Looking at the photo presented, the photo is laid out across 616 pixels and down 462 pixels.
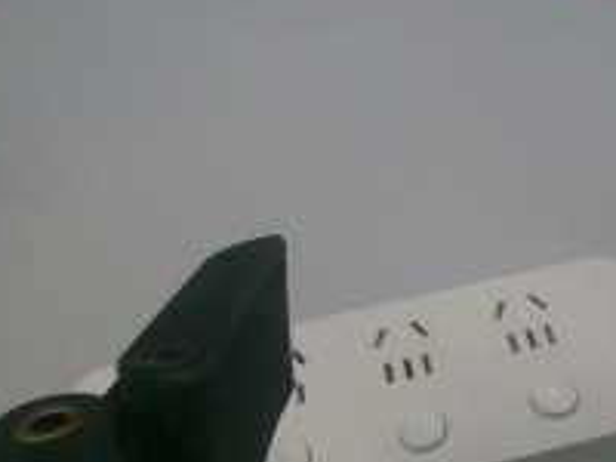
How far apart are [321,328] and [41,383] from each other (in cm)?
12.2

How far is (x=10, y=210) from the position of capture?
360 millimetres

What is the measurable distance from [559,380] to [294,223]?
0.499 ft

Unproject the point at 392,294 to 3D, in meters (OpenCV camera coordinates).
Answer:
(0.035, 0.026, 0.272)

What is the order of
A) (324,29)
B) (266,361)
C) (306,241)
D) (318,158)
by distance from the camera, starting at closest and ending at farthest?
(266,361) < (306,241) < (318,158) < (324,29)

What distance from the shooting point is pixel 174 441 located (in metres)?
0.072

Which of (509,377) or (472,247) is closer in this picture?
(509,377)

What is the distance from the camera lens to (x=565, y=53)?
360 mm

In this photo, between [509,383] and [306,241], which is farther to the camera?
[306,241]

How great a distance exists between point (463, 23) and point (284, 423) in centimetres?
28.6

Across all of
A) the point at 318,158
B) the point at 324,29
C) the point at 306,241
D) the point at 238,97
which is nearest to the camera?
the point at 306,241

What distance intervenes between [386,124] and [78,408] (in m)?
0.294

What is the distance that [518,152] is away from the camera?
0.315 m

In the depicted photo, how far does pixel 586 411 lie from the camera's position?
18.9 cm

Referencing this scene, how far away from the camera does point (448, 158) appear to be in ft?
1.055

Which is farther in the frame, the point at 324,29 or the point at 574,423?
the point at 324,29

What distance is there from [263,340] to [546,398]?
0.134m

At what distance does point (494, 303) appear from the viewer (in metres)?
0.221

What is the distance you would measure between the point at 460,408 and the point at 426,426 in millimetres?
12

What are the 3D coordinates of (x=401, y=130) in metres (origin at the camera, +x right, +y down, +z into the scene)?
(0.049, -0.052, 0.343)

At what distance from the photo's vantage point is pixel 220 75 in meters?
0.412

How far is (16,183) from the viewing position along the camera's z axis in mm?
375

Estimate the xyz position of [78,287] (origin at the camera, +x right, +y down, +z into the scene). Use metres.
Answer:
(-0.099, 0.025, 0.313)
